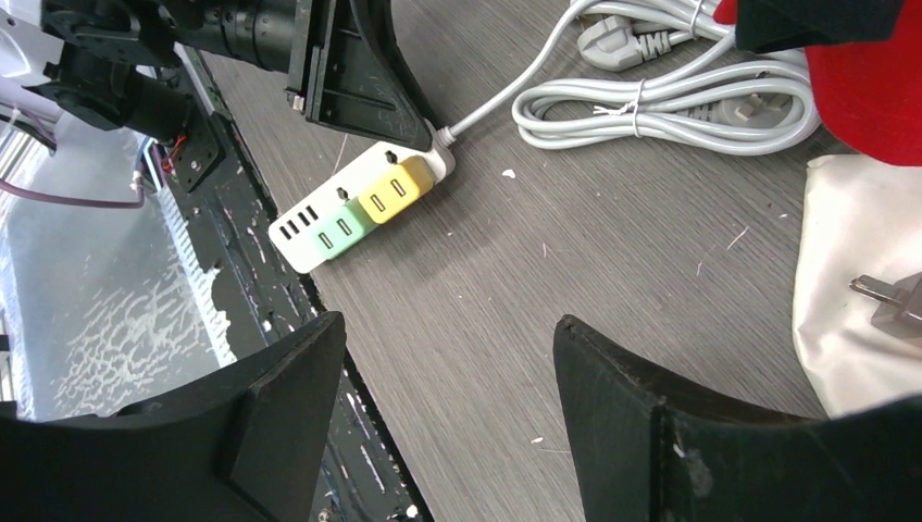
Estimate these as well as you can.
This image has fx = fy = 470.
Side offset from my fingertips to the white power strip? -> 57 mm to the left
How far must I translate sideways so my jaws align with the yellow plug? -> 28 mm to the left
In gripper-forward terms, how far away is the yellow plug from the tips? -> about 169 mm
